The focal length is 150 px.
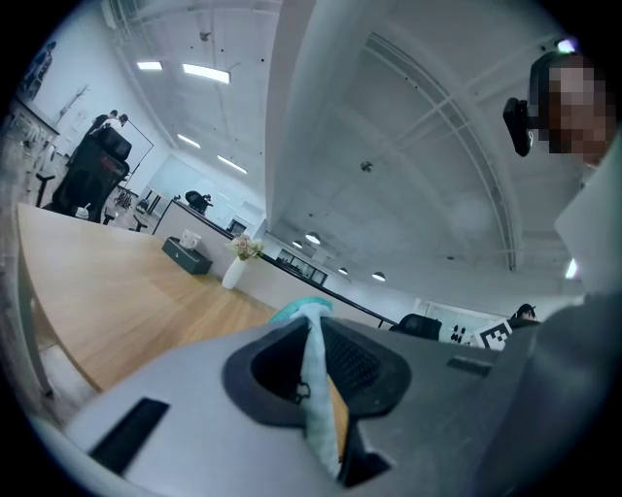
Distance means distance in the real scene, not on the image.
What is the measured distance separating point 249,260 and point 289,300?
34.9 cm

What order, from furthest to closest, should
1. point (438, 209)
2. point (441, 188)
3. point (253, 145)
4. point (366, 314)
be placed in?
point (253, 145)
point (438, 209)
point (441, 188)
point (366, 314)

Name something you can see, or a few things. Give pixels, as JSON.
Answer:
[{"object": "pouch", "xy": [315, 382]}]

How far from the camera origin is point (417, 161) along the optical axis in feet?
6.68

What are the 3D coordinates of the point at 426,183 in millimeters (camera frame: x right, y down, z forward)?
(2216, -1229, 2273)

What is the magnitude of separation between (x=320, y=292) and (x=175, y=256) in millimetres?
860

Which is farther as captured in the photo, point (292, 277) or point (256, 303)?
point (292, 277)

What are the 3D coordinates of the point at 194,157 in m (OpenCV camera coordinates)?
(-4.424, -3.399, 4.132)

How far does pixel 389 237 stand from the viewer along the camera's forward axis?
4252mm

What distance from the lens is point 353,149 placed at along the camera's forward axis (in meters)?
2.54

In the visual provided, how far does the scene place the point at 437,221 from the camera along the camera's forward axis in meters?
2.78

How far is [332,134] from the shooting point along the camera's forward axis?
2416mm

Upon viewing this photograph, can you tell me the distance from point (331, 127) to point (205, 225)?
2.81 metres

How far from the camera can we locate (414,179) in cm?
234.9

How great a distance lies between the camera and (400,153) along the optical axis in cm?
209.4

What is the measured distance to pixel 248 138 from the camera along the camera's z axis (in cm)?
303.2

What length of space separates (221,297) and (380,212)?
3982 mm

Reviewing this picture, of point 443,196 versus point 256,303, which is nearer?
point 256,303
